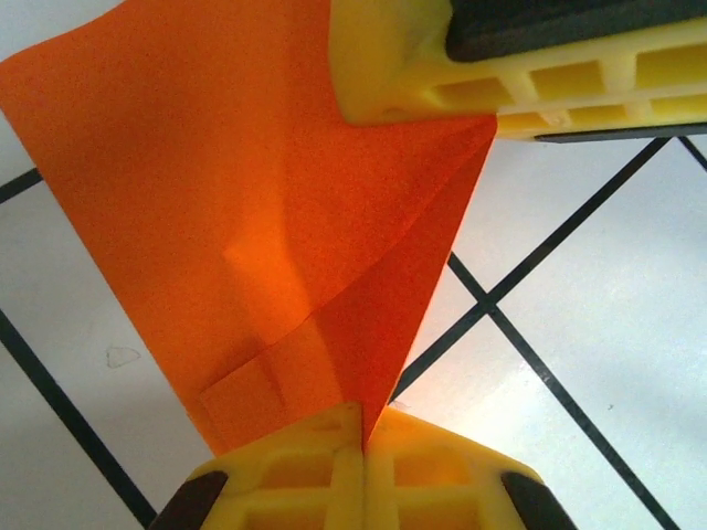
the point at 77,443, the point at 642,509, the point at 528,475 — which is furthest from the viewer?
the point at 642,509

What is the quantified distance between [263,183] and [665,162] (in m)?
0.138

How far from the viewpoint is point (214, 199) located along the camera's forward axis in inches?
4.38

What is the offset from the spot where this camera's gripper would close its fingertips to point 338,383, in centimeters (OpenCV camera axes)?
(-0.4, -0.7, 1.0)

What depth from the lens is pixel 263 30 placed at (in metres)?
0.117

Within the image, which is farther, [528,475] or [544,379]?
[544,379]

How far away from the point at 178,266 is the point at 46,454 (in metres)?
0.051

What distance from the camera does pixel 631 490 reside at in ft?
0.404

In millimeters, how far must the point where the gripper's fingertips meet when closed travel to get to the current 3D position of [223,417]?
33

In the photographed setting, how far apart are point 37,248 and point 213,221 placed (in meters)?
0.043

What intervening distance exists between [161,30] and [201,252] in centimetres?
6.3

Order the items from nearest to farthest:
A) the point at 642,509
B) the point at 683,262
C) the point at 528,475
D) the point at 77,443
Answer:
the point at 528,475, the point at 77,443, the point at 642,509, the point at 683,262

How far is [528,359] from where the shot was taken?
0.125m

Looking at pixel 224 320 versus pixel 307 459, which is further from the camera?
pixel 224 320

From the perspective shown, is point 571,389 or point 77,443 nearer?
point 77,443

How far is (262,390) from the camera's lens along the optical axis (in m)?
0.104

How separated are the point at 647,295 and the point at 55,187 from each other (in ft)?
0.572

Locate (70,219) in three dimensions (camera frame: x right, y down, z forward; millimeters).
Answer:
(-71, -12, 109)

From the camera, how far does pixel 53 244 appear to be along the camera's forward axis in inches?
4.21

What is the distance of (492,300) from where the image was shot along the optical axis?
127mm

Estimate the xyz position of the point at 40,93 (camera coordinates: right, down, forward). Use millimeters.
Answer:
(-81, -46, 113)

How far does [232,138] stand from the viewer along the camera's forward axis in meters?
0.115

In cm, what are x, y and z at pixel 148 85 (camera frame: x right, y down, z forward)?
(-5.5, -4.9, 11.6)

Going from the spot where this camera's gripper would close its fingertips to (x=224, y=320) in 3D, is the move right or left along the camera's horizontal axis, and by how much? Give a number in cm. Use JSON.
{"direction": "left", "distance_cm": 3.2}

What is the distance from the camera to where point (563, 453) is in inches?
4.79

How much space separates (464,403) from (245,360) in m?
0.060

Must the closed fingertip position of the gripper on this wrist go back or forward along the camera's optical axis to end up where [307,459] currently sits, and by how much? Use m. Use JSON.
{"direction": "back", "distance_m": 0.023}
